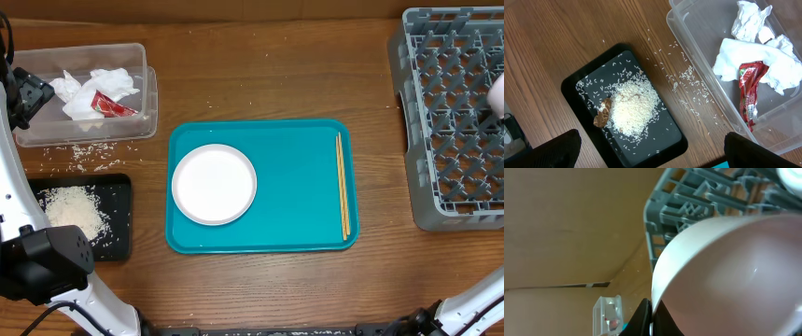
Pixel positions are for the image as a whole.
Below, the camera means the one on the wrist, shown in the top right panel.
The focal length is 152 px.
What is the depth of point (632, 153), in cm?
37.2
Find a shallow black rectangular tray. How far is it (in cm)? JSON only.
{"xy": [664, 135], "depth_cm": 35.9}
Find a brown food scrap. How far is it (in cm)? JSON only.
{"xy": [603, 114], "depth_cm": 34.9}
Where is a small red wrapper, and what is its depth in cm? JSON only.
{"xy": [749, 88], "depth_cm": 29.5}
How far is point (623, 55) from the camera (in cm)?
35.4
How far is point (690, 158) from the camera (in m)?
0.359
